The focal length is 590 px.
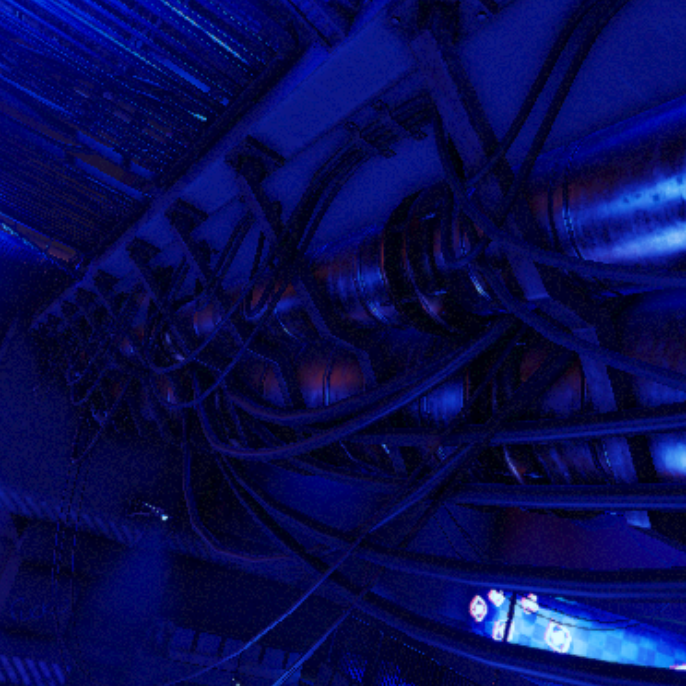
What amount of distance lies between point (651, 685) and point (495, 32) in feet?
10.2

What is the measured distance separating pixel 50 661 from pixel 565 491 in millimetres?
17754

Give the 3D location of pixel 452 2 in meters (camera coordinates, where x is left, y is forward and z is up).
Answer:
(-0.48, 2.87, 1.56)

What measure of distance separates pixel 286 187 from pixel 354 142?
3.45ft

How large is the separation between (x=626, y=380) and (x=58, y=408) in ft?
52.4

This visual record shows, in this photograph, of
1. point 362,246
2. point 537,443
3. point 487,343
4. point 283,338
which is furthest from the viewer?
point 283,338

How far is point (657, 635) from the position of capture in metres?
19.2

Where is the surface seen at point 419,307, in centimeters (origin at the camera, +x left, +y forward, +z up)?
(-49, 414, 24)

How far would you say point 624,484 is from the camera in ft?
11.3

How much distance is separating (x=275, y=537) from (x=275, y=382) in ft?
6.78

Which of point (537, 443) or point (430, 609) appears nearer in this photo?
point (537, 443)

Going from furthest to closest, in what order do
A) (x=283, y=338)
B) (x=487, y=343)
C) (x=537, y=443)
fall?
(x=283, y=338) > (x=487, y=343) > (x=537, y=443)

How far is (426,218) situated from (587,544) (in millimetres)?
22287

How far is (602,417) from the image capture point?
11.3 ft

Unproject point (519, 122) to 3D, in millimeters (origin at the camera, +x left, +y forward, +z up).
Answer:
(-772, 2829, 989)

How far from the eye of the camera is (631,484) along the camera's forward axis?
11.2 ft

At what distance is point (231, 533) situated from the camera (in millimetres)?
19307

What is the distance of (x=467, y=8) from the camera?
2879 mm

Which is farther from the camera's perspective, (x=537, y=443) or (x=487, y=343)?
(x=487, y=343)

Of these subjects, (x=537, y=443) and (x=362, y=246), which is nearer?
(x=537, y=443)

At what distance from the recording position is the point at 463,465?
4.18 m

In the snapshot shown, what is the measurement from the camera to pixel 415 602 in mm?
22975

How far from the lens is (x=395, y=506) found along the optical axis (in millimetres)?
4425
